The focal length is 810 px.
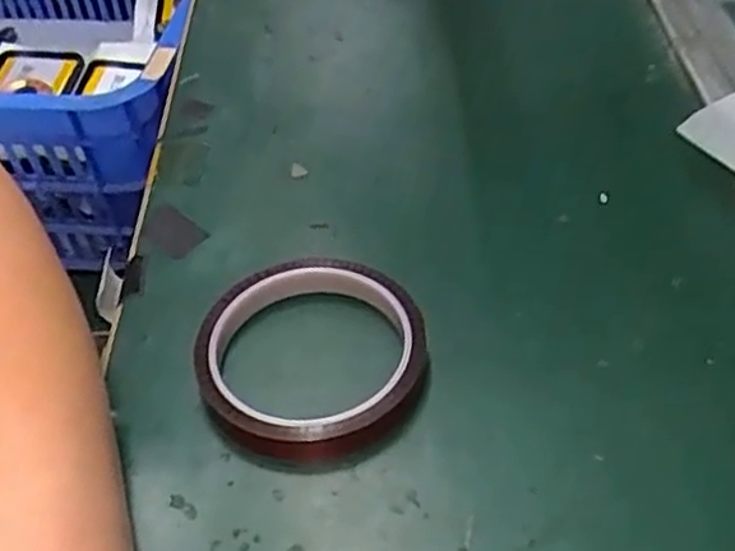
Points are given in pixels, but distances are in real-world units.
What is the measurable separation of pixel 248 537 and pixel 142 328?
0.121m

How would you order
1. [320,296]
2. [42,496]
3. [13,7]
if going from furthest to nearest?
[13,7] > [320,296] > [42,496]

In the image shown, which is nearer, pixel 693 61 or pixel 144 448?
pixel 144 448

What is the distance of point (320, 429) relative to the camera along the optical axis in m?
0.300

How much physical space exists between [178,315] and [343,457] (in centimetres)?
10.9

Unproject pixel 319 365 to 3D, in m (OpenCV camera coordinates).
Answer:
(-0.020, 0.038, 0.341)

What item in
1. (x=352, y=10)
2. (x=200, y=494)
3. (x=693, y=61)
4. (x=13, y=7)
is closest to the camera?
(x=200, y=494)

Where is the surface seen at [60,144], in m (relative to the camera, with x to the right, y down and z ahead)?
(-0.218, -0.093, 0.580)

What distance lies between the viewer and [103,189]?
2.001 feet

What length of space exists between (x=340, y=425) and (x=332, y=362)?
4.4cm

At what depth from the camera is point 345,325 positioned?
353mm

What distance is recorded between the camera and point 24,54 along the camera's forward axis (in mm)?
682

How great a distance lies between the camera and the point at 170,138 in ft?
1.477

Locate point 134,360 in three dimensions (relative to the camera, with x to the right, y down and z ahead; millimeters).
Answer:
(-101, 37, 353)

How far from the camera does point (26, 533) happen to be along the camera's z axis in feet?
0.735

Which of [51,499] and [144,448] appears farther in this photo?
[144,448]

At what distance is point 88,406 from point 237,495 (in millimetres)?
64

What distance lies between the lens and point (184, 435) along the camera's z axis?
0.315 m

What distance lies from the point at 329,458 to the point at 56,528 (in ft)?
0.338

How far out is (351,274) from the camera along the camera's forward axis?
0.353 metres

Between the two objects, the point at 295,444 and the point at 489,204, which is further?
the point at 489,204

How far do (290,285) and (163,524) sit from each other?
0.115m

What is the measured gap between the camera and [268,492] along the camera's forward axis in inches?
11.67
